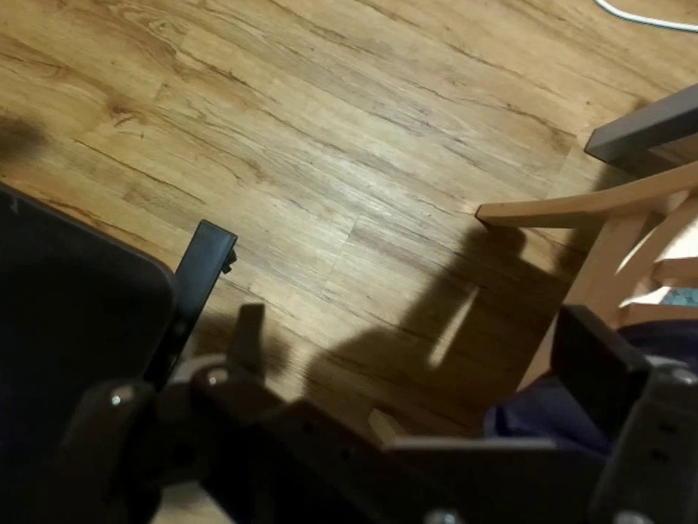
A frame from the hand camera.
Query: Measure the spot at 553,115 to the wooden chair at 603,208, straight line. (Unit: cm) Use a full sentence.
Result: Between the spot at 553,115 and the wooden chair at 603,208, the distance is 49.6cm.
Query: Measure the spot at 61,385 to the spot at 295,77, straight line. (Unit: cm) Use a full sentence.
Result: Between the spot at 61,385 and the spot at 295,77, the distance is 88.8cm.
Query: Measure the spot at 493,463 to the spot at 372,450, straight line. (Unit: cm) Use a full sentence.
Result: Between the spot at 493,463 and the spot at 372,450, the distance is 2.2cm.
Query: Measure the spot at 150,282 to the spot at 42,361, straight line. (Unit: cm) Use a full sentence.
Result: Between the spot at 150,282 and the spot at 42,361, the distance is 6.5cm.
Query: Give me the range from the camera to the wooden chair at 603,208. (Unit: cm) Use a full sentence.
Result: The wooden chair at 603,208 sits 66.0cm from the camera.
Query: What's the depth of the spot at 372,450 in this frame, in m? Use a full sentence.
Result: From the viewpoint of this photo, the spot at 372,450 is 0.087m away.
